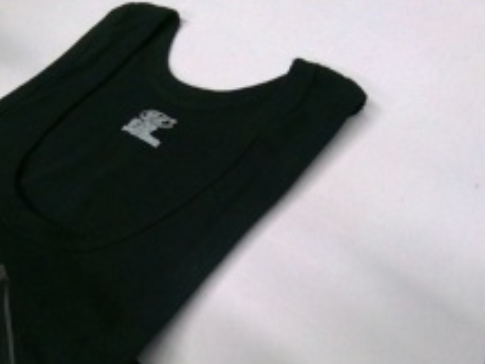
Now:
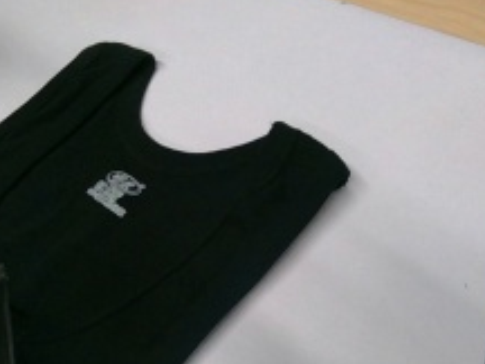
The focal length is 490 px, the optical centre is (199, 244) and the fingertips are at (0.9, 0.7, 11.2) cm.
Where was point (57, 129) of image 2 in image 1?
[91, 77]
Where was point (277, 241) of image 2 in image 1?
[302, 156]
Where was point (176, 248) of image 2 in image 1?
[209, 169]
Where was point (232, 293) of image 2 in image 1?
[263, 201]
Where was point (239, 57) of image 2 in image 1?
[259, 11]
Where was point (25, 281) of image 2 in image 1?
[69, 204]
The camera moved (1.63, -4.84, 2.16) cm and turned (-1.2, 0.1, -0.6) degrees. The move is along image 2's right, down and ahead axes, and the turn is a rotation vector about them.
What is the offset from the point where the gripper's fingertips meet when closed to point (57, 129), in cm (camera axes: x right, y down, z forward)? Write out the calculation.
Same point in image 1: (91, 77)
Lens distortion: small
With the camera's turn undone = (91, 77) rotated by (1.2, -0.1, 0.6) degrees = (91, 64)
Disparity in y = 64 - 129 = -65 px
Pixels from centre = 64 - 244 = -180 px
Depth = (focal length * move down - pixels from centre * move ahead) / disparity = (490 * (-4.84) - (-180) * 2.16) / (-65) = (-2371.6 - (-388.8)) / (-65) = -1982.8 / (-65) = 30.5 cm
Right of the camera = (x - centre x) * depth / focal length = (57 - 199) * 30.5 / 490 = -8.8 cm
Down from the camera = (y - centre y) * depth / focal length = (129 - 244) * 30.5 / 490 = -7.2 cm
From the fingertips = (right, down, depth) - fingertips = (-8.8, -7.2, 30.5) - (0.9, 0.7, 11.2) = (-9.7, -7.9, 19.3) cm
If I closed now, would that point be between the fingertips? no
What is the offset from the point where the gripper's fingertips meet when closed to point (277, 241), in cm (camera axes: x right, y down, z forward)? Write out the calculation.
Same point in image 1: (302, 156)
Lens distortion: small
With the camera's turn undone = (302, 156) rotated by (1.2, -0.1, 0.6) degrees = (302, 146)
Disparity in y = 146 - 241 = -95 px
Pixels from centre = 146 - 244 = -98 px
Depth = (focal length * move down - pixels from centre * move ahead) / disparity = (490 * (-4.84) - (-98) * 2.16) / (-95) = (-2371.6 - (-211.68)) / (-95) = -2159.92 / (-95) = 22.7 cm
Right of the camera = (x - centre x) * depth / focal length = (277 - 199) * 22.7 / 490 = 3.6 cm
Down from the camera = (y - centre y) * depth / focal length = (241 - 244) * 22.7 / 490 = -0.1 cm
From the fingertips = (right, down, depth) - fingertips = (3.6, -0.1, 22.7) - (0.9, 0.7, 11.2) = (2.7, -0.8, 11.5) cm
If I closed now, would that point be between the fingertips? no
